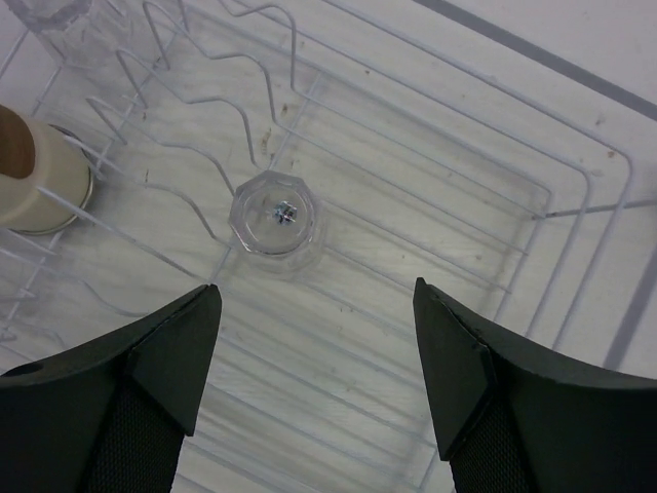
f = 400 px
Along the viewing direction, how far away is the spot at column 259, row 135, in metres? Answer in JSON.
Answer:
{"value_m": 0.303}
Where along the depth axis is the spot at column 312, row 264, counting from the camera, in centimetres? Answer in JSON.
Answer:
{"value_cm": 29.6}
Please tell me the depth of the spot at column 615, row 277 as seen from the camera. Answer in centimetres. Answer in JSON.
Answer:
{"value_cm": 29.9}
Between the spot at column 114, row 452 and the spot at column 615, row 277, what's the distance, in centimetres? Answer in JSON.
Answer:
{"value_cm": 33.8}
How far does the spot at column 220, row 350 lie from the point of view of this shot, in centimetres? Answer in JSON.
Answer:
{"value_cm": 29.0}
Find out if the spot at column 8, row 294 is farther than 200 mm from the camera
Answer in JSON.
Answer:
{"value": true}
